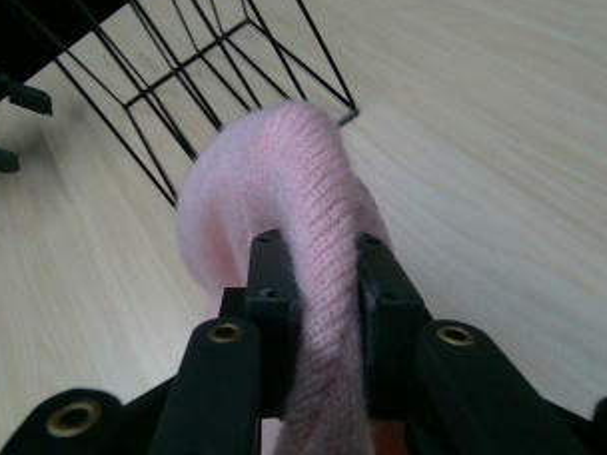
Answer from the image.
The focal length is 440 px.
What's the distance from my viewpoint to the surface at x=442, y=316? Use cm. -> The surface at x=442, y=316 sits about 25.9 cm away.
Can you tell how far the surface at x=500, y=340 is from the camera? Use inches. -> It's roughly 9.6 in from the lens.
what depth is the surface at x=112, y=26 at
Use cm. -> It's 52.0 cm away.
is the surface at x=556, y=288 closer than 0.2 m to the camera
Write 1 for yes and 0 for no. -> 0
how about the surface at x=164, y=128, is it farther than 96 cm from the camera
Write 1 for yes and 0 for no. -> 0
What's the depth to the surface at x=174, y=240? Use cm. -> Roughly 33.6 cm.
